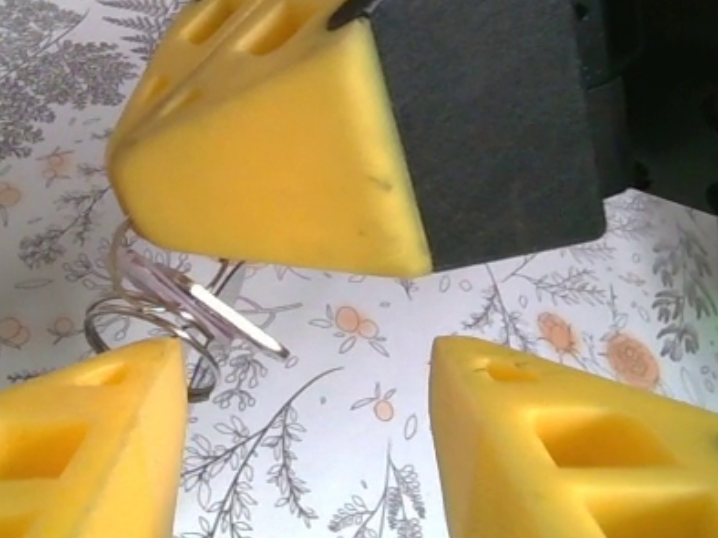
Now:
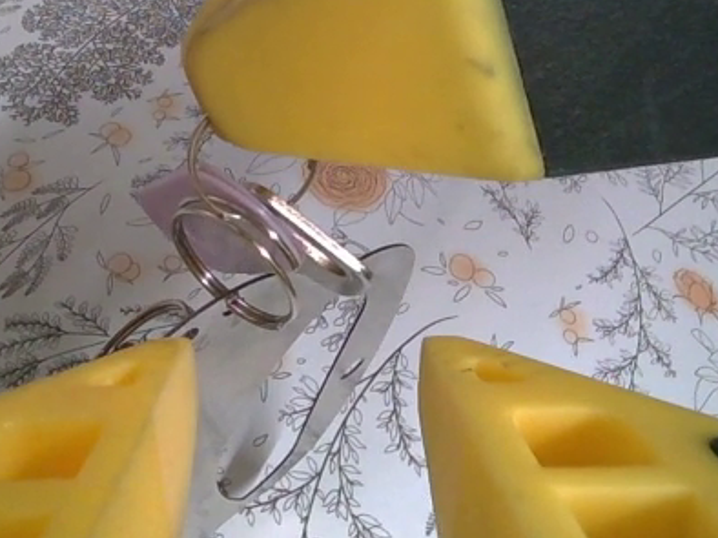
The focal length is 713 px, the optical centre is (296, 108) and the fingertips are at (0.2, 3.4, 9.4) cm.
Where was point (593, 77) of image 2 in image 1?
[470, 186]
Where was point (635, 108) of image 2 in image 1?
[504, 210]
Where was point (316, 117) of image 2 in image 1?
[234, 224]
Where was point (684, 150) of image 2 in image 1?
[543, 242]
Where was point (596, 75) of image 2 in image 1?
[473, 185]
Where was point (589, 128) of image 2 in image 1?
[469, 229]
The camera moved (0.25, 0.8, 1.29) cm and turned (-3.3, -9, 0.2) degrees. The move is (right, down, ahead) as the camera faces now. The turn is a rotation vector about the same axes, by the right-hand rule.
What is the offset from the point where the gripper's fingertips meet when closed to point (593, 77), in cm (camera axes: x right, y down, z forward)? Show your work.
Same point in image 1: (470, 186)
Lens distortion: small
With the camera's turn undone = (470, 186) rotated by (3.3, 9, -0.2) degrees = (594, 147)
Shift in y = 147 - 77 = 70 px
Pixels from centre = 147 - 108 = 39 px
Depth = (focal length * move down - pixels from centre * move ahead) / shift = (713 * 0.8 - 39 * 1.29) / 70 = (570.4 - 50.31) / 70 = 520.09 / 70 = 7.4 cm
Right of the camera = (x - centre x) * depth / focal length = (593 - 296) * 7.4 / 713 = 3.1 cm
Down from the camera = (y - centre y) * depth / focal length = (77 - 108) * 7.4 / 713 = -0.3 cm
From the fingertips = (right, down, depth) - fingertips = (3.1, -0.3, 7.4) - (0.2, 3.4, 9.4) = (2.9, -3.7, -2.0) cm
Between the fingers? no
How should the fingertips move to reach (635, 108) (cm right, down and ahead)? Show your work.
Same point in image 1: (504, 210)
Lens distortion: small
With the camera's turn undone = (504, 210) rotated by (3.3, 9, -0.2) degrees = (631, 172)
Shift in y = 172 - 108 = 64 px
Pixels from centre = 172 - 108 = 64 px
Depth = (focal length * move down - pixels from centre * move ahead) / shift = (713 * 0.8 - 64 * 1.29) / 64 = (570.4 - 82.56) / 64 = 487.84 / 64 = 7.6 cm
Right of the camera = (x - centre x) * depth / focal length = (635 - 296) * 7.6 / 713 = 3.6 cm
Down from the camera = (y - centre y) * depth / focal length = (108 - 108) * 7.6 / 713 = 0.0 cm
From the fingertips = (right, down, depth) - fingertips = (3.6, 0.0, 7.6) - (0.2, 3.4, 9.4) = (3.4, -3.4, -1.8) cm
Between the fingers? no
